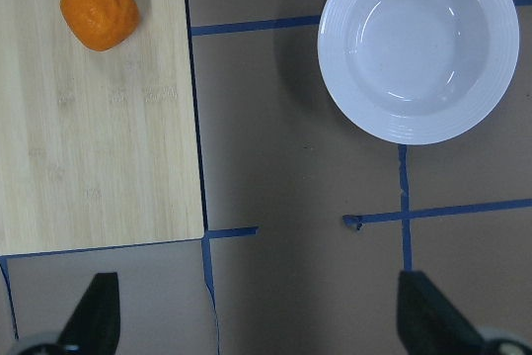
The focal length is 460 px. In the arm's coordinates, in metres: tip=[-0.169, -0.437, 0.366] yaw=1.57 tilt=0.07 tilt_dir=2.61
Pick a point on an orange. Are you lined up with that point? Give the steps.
Orange: pixel (99, 8)
Spot straight below the gripper: (221, 151)
Gap right in the image: about -0.115 m
Gap up in the image: about 0.149 m
Image right, in the arm's axes = (cos(yaw), sin(yaw)) = (cos(1.57), sin(1.57)) = (0.001, 1.000)
Image up, in the arm's axes = (-sin(yaw), cos(yaw)) = (-1.000, 0.001)
Move = gap right * image right + gap up * image up = -0.115 * (0.001, 1.000) + 0.149 * (-1.000, 0.001) = (-0.149, -0.115) m
New position = tip + move = (-0.169, -0.437) + (-0.149, -0.115) = (-0.318, -0.552) m
Distance to move = sqrt((-0.149)^2 + (-0.115)^2) = 0.188 m
Lined up (within 0.02 m)? 0.188 >= 0.02, so no
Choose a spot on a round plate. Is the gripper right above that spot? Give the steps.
Round plate: pixel (418, 38)
Spot straight below the gripper: (221, 151)
Gap right in the image: about 0.227 m
Gap up in the image: about 0.125 m
Image right, in the arm's axes = (cos(yaw), sin(yaw)) = (cos(1.57), sin(1.57)) = (0.001, 1.000)
Image up, in the arm's axes = (-sin(yaw), cos(yaw)) = (-1.000, 0.001)
Move = gap right * image right + gap up * image up = 0.227 * (0.001, 1.000) + 0.125 * (-1.000, 0.001) = (-0.125, 0.227) m
New position = tip + move = (-0.169, -0.437) + (-0.125, 0.227) = (-0.294, -0.210) m
Distance to move = sqrt((-0.125)^2 + 0.227^2) = 0.259 m
Lined up (within 0.02 m)? 0.259 >= 0.02, so no
